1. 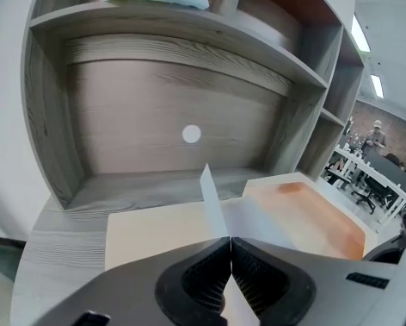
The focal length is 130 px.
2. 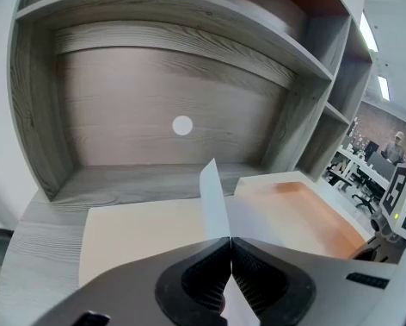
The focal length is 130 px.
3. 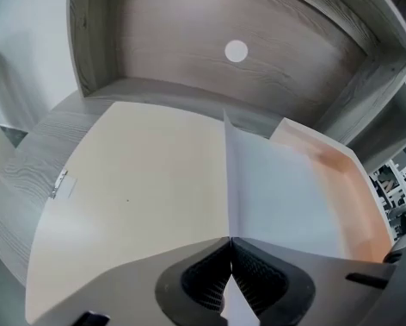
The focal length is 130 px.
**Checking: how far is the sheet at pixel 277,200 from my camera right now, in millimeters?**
It's about 153 millimetres away.

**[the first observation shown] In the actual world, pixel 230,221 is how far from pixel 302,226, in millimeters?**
Roughly 187 millimetres in a straight line.

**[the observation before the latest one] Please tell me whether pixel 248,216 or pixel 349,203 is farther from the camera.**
Pixel 349,203 is farther.

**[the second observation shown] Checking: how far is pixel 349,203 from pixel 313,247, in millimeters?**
Somewhere around 393 millimetres.

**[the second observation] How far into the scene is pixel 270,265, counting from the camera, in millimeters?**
Maybe 52 millimetres.

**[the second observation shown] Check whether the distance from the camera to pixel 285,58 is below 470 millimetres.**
yes

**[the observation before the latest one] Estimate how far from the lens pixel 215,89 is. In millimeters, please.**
Pixel 215,89 sits about 295 millimetres away.

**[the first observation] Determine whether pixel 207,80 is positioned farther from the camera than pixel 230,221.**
yes

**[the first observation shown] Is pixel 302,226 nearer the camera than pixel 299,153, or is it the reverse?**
Closer: pixel 302,226

